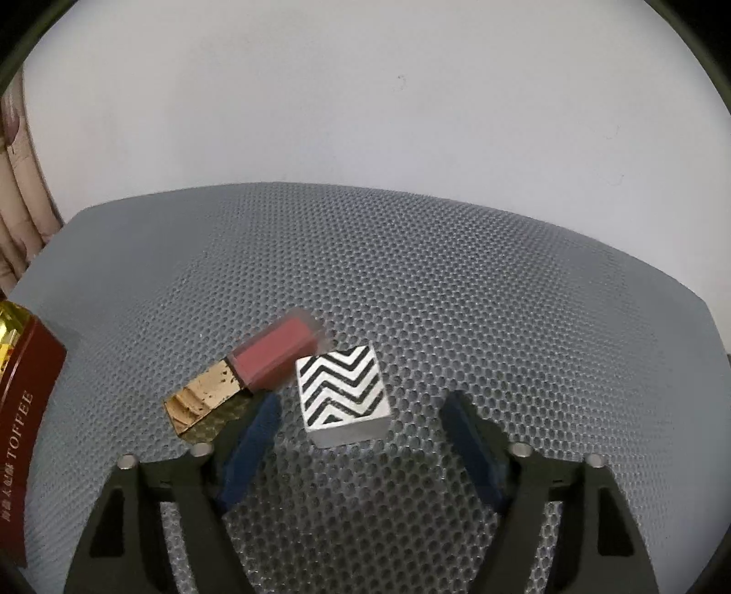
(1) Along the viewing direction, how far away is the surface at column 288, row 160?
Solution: 29.7cm
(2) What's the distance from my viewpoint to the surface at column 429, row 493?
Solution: 10.3cm
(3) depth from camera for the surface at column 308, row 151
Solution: 28.7cm
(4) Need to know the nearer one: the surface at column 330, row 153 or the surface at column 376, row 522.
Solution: the surface at column 376, row 522
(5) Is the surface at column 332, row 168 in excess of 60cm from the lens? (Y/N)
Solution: N
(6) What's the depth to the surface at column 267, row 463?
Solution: 11.2cm
